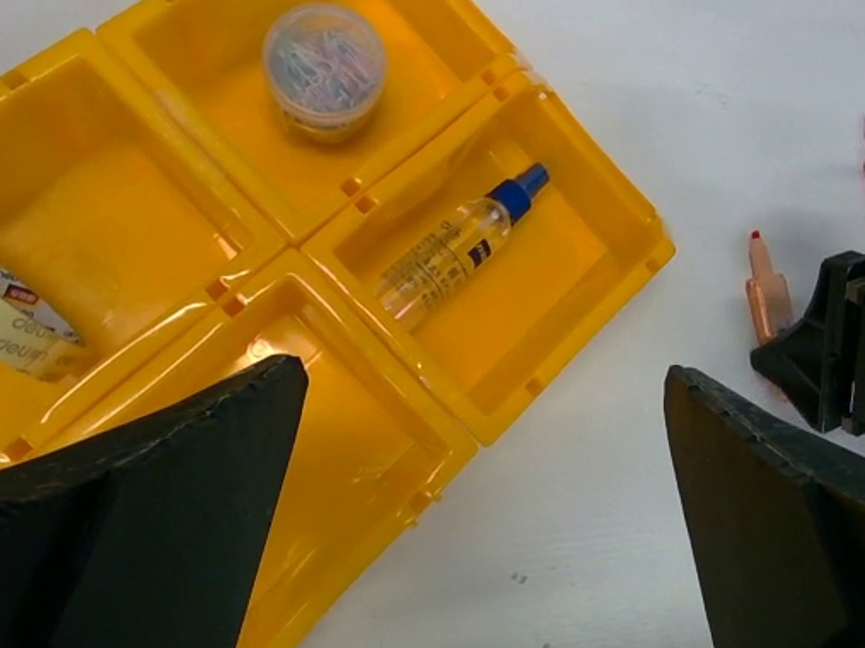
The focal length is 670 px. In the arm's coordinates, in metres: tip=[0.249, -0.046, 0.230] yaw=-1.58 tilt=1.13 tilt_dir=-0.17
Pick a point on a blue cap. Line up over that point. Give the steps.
Blue cap: at (516, 193)
Spot straight below the gripper: (362, 417)
Offset right in the picture ≈ 0.075 m
Offset up in the picture ≈ 0.123 m
Picture right, in the arm's axes = (cos(yaw), sin(yaw)) = (cos(-1.58), sin(-1.58)) = (-0.009, -1.000)
Picture up, in the arm's axes = (-sin(yaw), cos(yaw)) = (1.000, -0.009)
Move = offset right × picture right + offset up × picture up = 0.075 × (-0.009, -1.000) + 0.123 × (1.000, -0.009) = (0.122, -0.076) m
Goal = tip + move = (0.249, -0.046) + (0.122, -0.076) = (0.371, -0.122) m
Distance to move = √(0.122² + (-0.076)²) = 0.144 m
Lined up before the move (within 0.02 m)? 0.144 ≥ 0.02, so no
